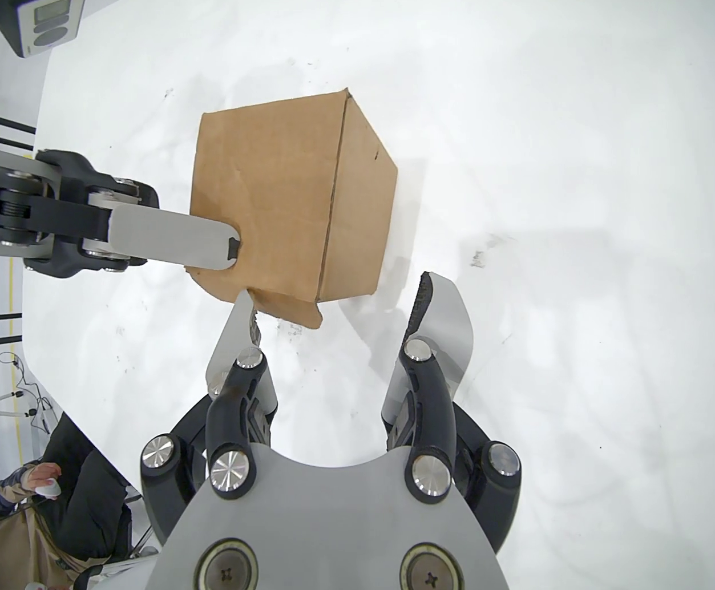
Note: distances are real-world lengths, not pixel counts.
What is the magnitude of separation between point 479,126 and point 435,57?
52 millimetres

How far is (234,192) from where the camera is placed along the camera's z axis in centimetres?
11.9

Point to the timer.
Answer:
[46, 19]

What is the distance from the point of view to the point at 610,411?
138 mm

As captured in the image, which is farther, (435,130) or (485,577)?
(435,130)

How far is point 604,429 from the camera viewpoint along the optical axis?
13.9 cm

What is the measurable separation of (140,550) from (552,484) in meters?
1.375

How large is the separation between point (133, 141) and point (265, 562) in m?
0.380

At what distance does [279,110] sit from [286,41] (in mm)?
149

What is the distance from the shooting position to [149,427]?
28.2 cm

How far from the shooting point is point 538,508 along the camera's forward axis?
0.498ft

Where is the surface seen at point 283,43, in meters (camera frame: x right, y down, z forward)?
(-0.057, -0.191, 0.192)

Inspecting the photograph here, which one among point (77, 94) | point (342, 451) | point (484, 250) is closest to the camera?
point (484, 250)

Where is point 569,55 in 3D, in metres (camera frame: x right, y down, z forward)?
(0.110, -0.123, 0.132)

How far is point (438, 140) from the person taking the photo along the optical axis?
6.27 inches

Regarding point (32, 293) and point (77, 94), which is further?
point (32, 293)

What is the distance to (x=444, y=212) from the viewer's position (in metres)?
0.161

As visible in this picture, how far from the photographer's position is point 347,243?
0.402 feet
